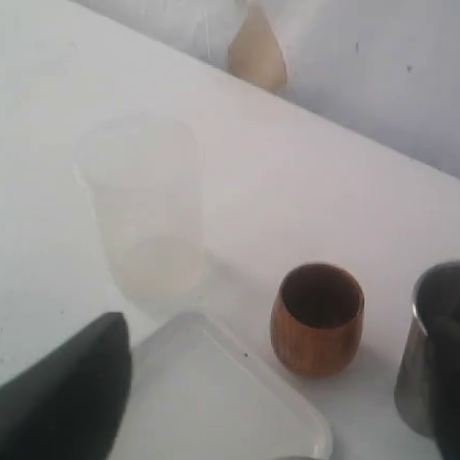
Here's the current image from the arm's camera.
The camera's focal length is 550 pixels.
Which one is the hand closer to, the frosted plastic cup at x=140, y=162 or the tray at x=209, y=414? Tell me briefly.
Answer: Nearer: the tray
Looking at the gripper, is the brown wooden cup at x=319, y=305 off to its left or its right? Tell me briefly.
Answer: Looks like right.
How far must I push the gripper forward so the fingertips line up with the brown wooden cup at x=319, y=305? Tell me briefly.
Answer: Something like 29.5 cm.
